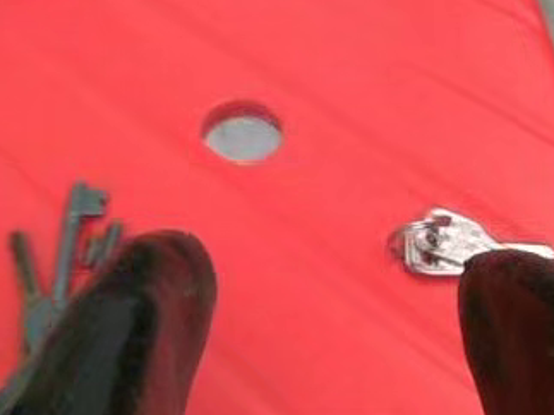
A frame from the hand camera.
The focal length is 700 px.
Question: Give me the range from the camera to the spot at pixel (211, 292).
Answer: 11.1 cm

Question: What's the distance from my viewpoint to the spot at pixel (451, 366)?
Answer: 20.4 cm

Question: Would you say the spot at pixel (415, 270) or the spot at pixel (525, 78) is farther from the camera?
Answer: the spot at pixel (525, 78)

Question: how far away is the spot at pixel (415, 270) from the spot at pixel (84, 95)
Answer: 15.1 cm

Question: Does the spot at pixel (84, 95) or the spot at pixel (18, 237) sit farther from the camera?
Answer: the spot at pixel (84, 95)

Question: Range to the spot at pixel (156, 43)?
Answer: 29.6 cm

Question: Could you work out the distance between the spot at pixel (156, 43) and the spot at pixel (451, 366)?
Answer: 18.1 cm

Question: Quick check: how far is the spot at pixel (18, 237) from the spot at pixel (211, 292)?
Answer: 15.3 cm

